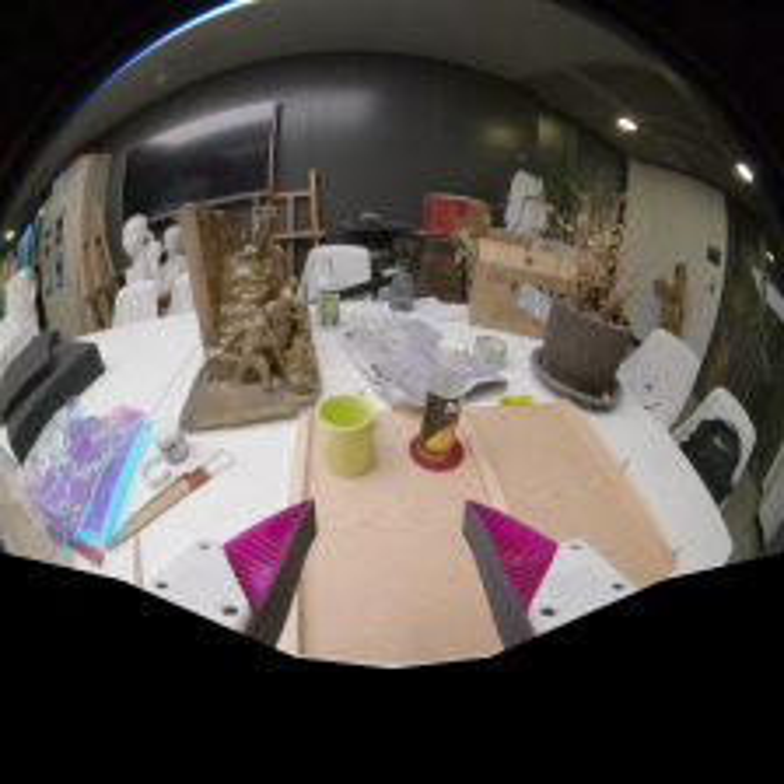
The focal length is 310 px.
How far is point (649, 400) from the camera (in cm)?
105.2
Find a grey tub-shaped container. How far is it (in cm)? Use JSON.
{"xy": [582, 351], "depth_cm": 56.5}
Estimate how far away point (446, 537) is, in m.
0.353
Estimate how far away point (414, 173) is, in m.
1.969
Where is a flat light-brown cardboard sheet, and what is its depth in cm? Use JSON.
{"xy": [393, 544], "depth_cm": 34.3}
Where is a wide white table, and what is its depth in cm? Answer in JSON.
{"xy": [211, 491], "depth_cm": 37.5}
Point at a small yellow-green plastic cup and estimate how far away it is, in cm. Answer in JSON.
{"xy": [348, 432], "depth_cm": 37.4}
